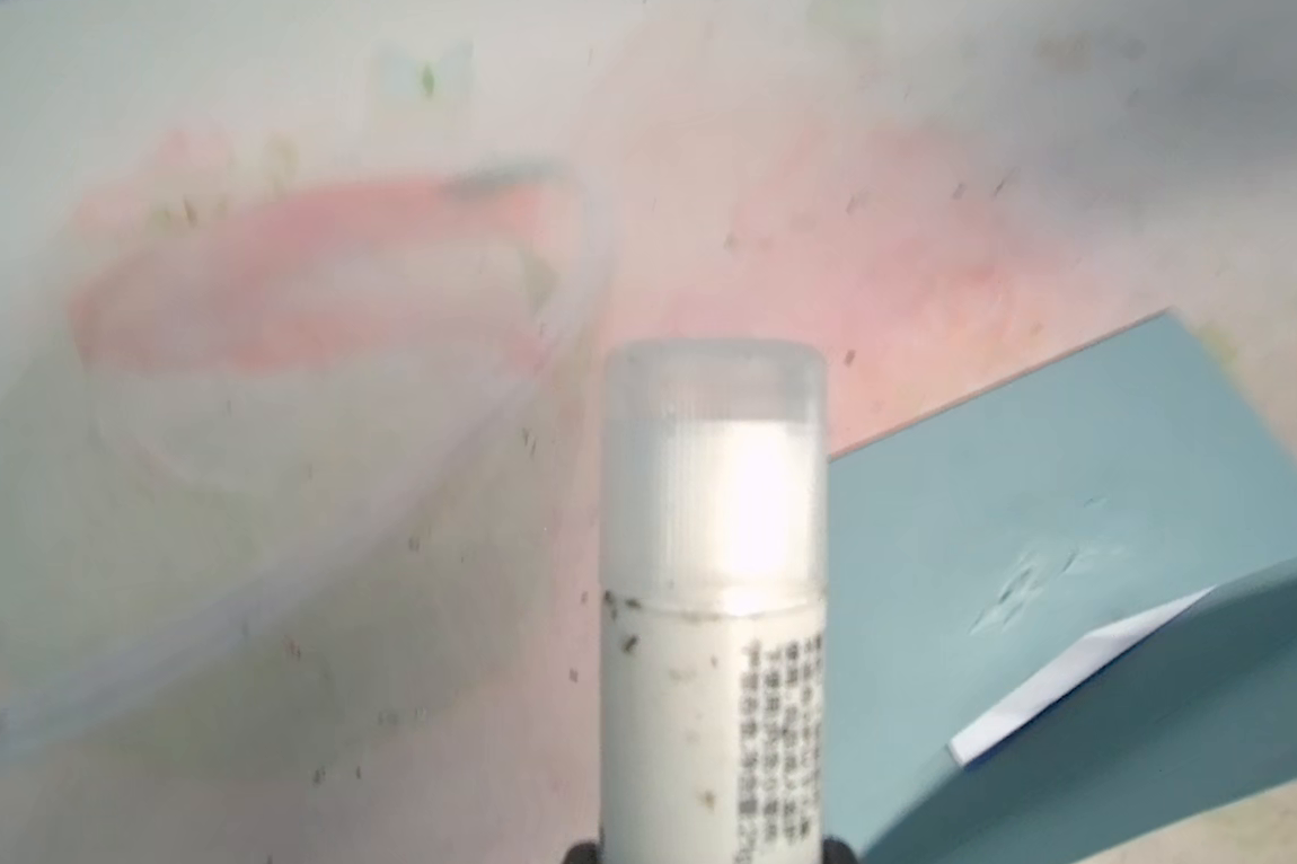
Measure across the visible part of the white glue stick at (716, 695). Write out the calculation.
Physical size: about 2.3 cm
Edges: (601, 694), (821, 696)
Size in pixels = sqrt((821 - 601)^2 + (696 - 694)^2) = 220 px
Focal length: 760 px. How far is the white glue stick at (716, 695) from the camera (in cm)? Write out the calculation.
Depth = focal length * physical size / size in pixels = 760 * 2.3 / 220 = 7.9 cm
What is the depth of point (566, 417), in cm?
26.0
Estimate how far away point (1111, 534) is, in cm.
25.6
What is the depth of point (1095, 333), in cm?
29.2
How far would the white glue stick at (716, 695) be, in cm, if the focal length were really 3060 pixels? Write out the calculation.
Depth = focal length * physical size / size in pixels = 3060 * 2.3 / 220 = 32.0 cm
